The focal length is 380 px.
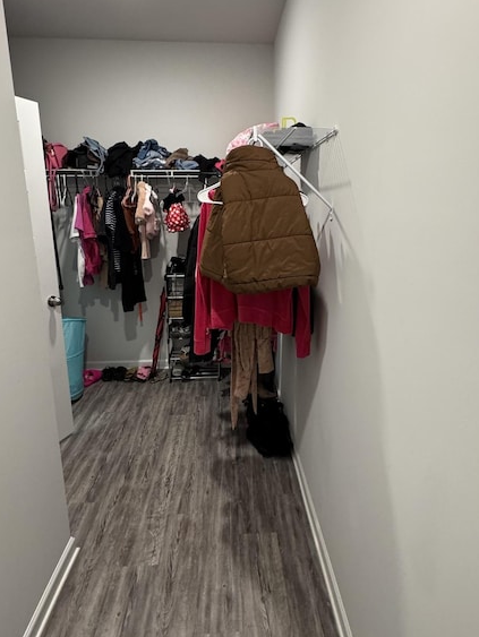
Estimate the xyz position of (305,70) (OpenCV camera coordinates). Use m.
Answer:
(0.34, -1.29, 1.90)

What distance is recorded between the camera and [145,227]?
331 centimetres

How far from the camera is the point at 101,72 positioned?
329 centimetres

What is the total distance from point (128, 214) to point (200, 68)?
1.48 metres

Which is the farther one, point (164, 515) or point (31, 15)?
point (31, 15)

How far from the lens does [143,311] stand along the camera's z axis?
150 inches

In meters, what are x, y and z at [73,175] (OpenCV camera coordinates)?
(-1.46, -1.27, 3.35)

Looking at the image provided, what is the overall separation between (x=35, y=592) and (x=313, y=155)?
211cm

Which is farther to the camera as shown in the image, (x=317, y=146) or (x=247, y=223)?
(x=317, y=146)

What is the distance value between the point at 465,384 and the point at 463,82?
1.74ft

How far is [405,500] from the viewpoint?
93cm

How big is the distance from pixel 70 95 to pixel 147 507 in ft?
11.1

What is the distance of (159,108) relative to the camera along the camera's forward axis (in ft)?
11.2

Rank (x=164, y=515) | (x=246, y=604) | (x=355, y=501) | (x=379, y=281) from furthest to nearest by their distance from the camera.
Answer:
1. (x=164, y=515)
2. (x=246, y=604)
3. (x=355, y=501)
4. (x=379, y=281)

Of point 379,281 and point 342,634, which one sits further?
point 342,634

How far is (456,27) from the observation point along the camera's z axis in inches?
25.4

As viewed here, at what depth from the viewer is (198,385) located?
141 inches

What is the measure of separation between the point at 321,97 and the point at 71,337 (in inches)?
107

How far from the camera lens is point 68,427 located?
110 inches

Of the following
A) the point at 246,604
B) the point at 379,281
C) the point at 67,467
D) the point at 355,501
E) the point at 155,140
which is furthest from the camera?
the point at 155,140

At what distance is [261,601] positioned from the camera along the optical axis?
1.59 meters

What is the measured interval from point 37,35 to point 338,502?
4.09 m

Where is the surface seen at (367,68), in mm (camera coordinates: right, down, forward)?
(375, -734, 1067)
